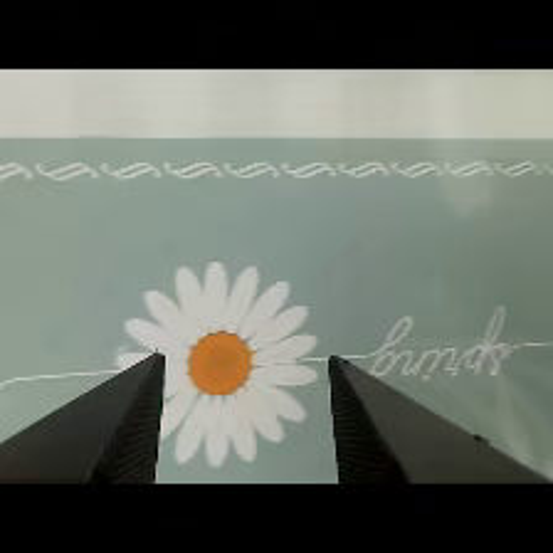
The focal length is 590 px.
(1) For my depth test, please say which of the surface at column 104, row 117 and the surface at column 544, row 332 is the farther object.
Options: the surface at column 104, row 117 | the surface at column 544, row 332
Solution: the surface at column 544, row 332
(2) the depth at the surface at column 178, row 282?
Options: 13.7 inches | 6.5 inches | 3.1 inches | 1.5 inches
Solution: 13.7 inches
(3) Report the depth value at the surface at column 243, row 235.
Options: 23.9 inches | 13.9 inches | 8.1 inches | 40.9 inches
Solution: 13.9 inches
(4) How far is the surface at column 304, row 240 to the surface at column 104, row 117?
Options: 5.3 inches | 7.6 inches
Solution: 5.3 inches
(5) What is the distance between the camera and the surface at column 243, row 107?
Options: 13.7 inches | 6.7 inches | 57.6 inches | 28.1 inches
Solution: 13.7 inches
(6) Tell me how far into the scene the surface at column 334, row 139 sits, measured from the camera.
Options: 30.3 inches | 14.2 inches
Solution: 14.2 inches
